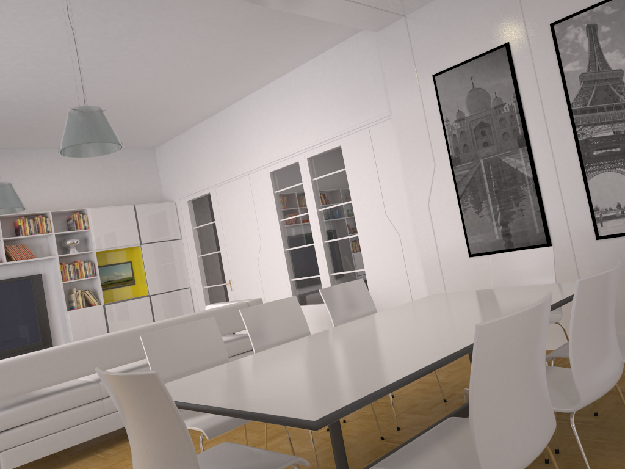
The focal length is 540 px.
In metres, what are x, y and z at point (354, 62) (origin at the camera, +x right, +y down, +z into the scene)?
(0.47, -1.81, 6.10)

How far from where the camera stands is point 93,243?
26.7ft

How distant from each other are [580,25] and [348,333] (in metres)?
3.11

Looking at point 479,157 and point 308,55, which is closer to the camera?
point 479,157

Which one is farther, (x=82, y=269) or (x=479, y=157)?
(x=82, y=269)

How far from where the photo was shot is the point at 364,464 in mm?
2972

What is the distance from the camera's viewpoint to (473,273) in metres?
5.10

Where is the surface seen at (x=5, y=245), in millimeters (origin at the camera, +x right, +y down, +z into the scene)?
(-4310, 317, 7590)

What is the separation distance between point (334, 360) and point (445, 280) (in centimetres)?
324

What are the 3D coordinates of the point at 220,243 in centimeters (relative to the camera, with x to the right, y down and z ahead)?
(-143, 31, 834)

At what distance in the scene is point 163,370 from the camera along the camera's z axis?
2901mm

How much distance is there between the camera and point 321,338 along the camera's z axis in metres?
2.99

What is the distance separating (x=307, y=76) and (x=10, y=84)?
3.27 metres

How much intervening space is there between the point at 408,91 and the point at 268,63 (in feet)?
6.20

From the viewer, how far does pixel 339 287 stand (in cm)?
402

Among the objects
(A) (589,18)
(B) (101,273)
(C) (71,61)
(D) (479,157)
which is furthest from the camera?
(B) (101,273)

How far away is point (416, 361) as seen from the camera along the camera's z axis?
79.4 inches

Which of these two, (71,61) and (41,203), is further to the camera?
(41,203)

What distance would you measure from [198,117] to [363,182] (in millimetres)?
3204

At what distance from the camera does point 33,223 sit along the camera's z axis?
765 cm

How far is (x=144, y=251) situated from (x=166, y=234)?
0.49m

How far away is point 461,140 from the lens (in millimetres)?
5042

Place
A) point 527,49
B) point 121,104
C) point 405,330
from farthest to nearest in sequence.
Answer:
point 121,104, point 527,49, point 405,330
